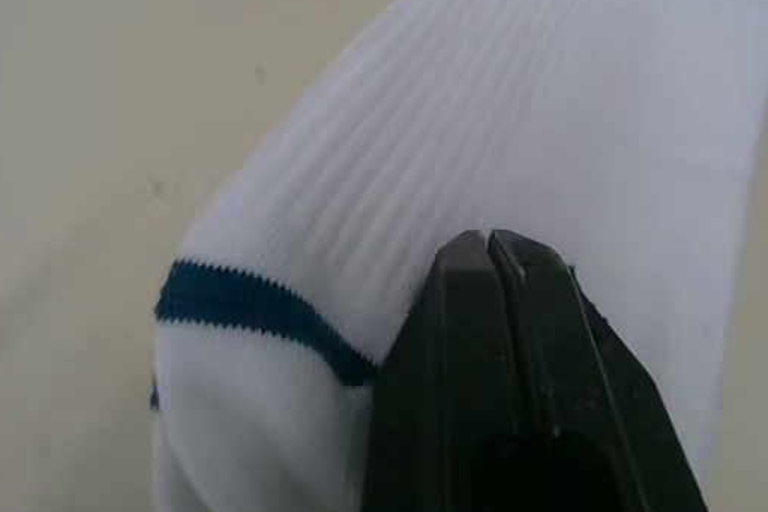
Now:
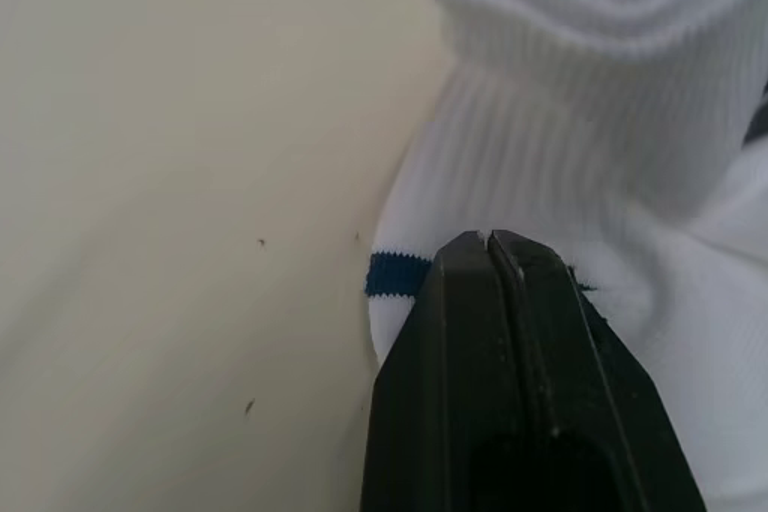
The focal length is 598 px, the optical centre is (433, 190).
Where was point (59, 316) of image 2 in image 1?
out of view
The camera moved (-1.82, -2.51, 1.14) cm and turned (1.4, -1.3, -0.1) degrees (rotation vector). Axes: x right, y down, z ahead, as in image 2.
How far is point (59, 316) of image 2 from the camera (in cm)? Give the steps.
In image 1: out of view, so can't triangulate
Depth by eye ~ 10.5 cm
